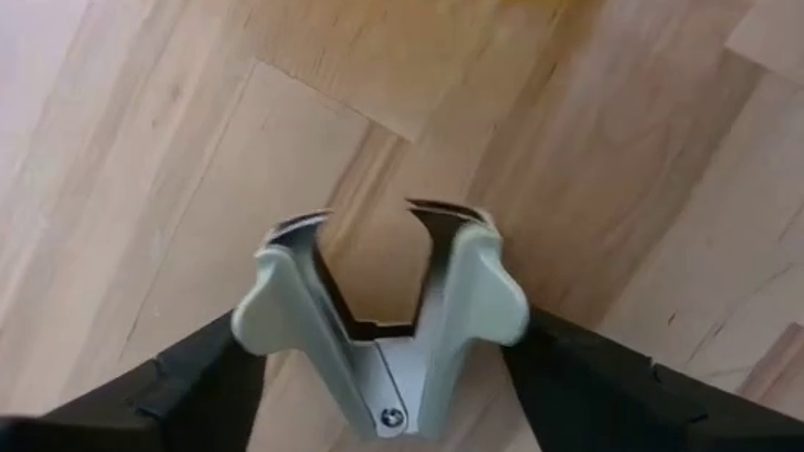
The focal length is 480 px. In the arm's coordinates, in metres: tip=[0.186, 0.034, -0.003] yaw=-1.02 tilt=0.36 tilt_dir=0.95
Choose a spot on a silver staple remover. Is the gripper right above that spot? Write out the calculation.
Silver staple remover: at (388, 366)
Spot straight below the gripper: (388, 329)
Error right in the image ≈ 0.001 m
Error up in the image ≈ -0.006 m
Image right, in the arm's axes = (cos(yaw), sin(yaw)) = (cos(-1.02), sin(-1.02)) = (0.523, -0.852)
Image up, in the arm's axes = (-sin(yaw), cos(yaw)) = (0.852, 0.523)
Move = error right × image right + error up × image up = 0.001 × (0.523, -0.852) + (-0.006) × (0.852, 0.523) = (-0.005, -0.004) m
Goal = tip + move = (0.186, 0.034) + (-0.005, -0.004) = (0.181, 0.030) m
Distance to move = √((-0.005)² + (-0.004)²) = 0.006 m
Lined up (within 0.02 m)? 0.006 < 0.02, so yes
